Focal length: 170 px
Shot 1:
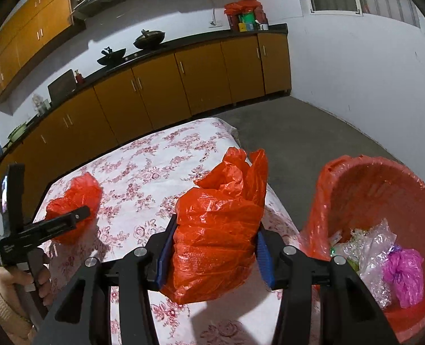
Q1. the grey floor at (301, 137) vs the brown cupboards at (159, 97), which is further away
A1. brown cupboards

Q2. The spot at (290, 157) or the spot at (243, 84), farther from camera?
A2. spot at (243, 84)

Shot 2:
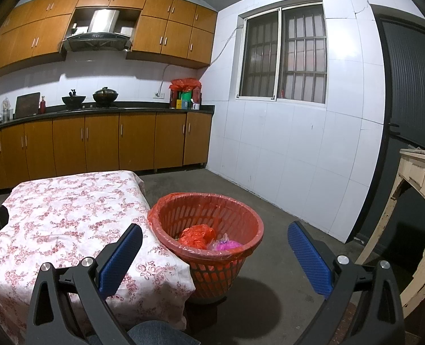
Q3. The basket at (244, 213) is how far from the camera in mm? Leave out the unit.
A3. 503

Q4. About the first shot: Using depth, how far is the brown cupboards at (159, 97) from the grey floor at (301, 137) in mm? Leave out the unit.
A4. 1198

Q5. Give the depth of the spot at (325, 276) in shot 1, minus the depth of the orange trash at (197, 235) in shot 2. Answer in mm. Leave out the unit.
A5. -370

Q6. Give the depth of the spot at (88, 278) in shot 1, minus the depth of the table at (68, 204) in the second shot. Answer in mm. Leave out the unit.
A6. -313

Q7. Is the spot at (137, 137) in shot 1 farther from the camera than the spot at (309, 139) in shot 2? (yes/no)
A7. yes

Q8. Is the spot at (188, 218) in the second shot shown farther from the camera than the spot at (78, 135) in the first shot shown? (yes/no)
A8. no

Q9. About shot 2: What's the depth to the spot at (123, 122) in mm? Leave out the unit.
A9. 1596

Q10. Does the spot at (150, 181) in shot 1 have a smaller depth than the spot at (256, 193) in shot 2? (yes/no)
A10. yes

